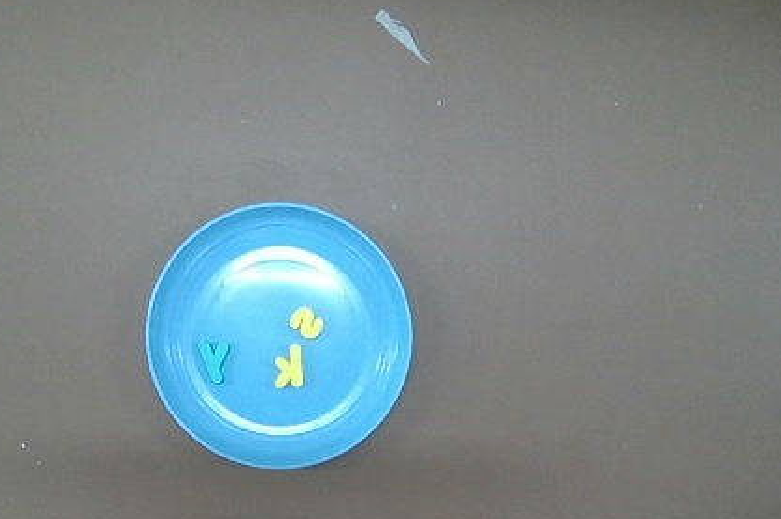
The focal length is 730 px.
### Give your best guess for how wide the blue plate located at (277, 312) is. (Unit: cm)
about 19.7 cm

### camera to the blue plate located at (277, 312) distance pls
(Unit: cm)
about 55.3 cm

